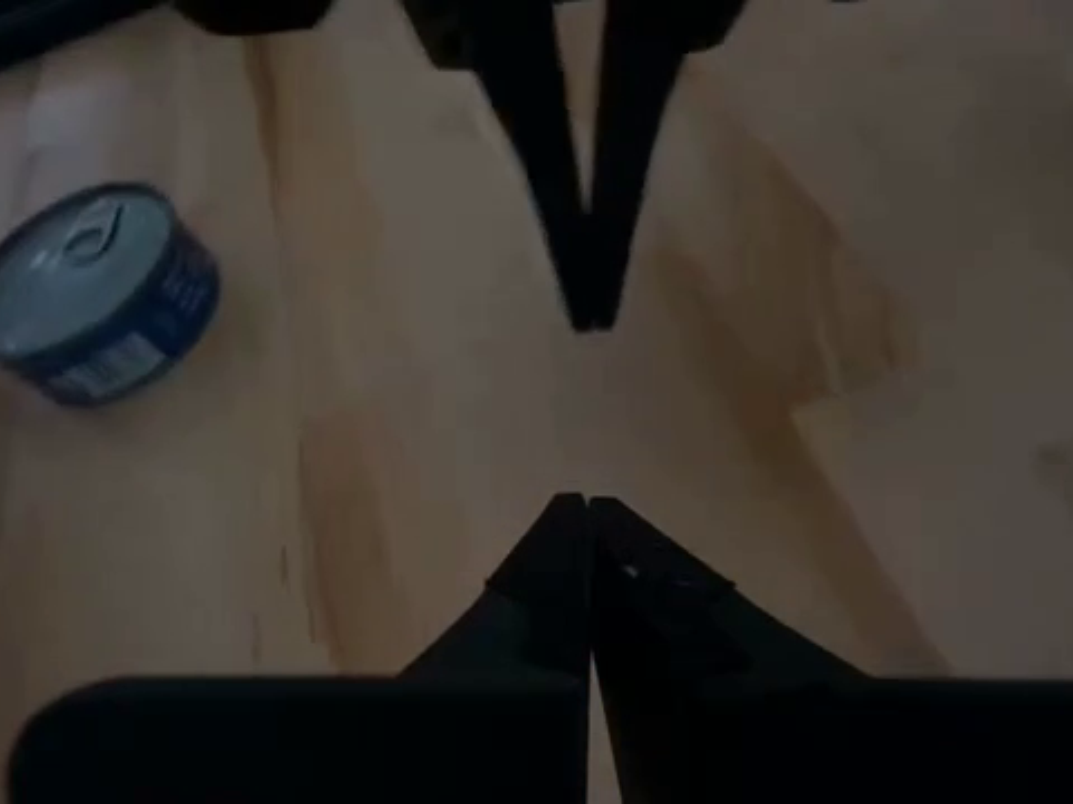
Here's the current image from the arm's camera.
Input: For a two-finger grasp, how wide is the blue-labelled tin at (92, 291)? Use m.
Output: About 0.076 m
Input: Quick one: depth of the blue-labelled tin at (92, 291)? Use m.
Output: About 0.253 m
